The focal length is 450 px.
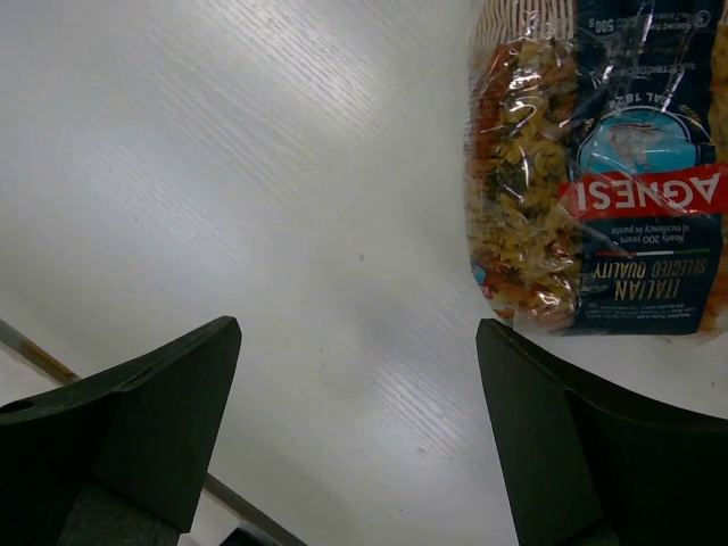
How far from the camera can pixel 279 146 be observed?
0.259 metres

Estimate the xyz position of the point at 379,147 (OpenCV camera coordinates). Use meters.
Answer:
(0.003, -0.070, 0.256)

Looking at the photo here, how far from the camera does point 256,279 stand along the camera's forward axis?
0.919 ft

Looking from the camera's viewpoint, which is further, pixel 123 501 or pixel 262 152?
pixel 262 152

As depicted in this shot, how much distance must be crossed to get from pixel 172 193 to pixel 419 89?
0.159 metres

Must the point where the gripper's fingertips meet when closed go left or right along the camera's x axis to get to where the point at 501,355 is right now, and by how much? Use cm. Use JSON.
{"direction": "right", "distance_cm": 4.0}

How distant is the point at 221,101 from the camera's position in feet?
0.837

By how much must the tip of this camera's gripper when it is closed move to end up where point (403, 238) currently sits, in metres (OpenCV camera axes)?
(0.023, -0.038, 0.118)

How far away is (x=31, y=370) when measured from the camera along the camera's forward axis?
11.78 inches

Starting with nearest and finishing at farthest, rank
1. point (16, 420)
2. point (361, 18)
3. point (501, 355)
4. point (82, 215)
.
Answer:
point (16, 420) < point (501, 355) < point (361, 18) < point (82, 215)

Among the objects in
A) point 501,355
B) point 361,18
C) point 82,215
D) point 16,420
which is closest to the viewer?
point 16,420

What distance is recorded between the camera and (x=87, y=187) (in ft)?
0.896

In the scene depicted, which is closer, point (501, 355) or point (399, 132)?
point (501, 355)

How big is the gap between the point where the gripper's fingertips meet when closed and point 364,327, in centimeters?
13.5

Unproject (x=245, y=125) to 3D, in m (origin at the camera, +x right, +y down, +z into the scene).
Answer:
(-0.075, -0.083, 0.258)

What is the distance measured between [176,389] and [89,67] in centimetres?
24.1

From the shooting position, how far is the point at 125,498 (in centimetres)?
8.3

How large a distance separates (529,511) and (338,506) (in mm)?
254

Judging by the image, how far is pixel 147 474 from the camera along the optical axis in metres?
0.091

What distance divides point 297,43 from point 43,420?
9.16 inches

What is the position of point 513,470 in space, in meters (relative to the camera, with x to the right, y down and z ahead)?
(0.035, 0.051, 0.113)

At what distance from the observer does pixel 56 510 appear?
0.067m

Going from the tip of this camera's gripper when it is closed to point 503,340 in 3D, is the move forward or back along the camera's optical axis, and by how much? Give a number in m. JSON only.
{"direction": "back", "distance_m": 0.028}

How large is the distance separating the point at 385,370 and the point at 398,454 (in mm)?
64

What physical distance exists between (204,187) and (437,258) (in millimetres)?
147

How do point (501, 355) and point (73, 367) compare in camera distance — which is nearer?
point (501, 355)

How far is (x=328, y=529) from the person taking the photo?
1.063 feet
